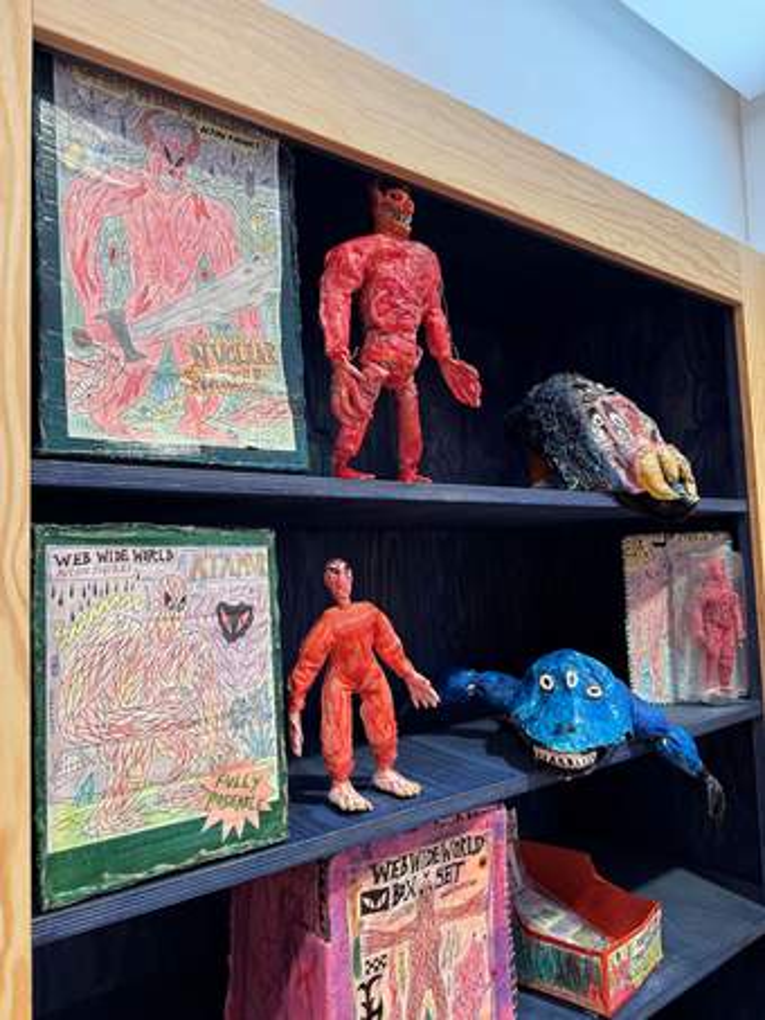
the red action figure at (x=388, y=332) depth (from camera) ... 4 ft
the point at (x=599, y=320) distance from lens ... 6 ft
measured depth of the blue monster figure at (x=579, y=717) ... 4 ft
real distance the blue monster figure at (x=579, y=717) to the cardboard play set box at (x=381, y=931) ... 1 ft
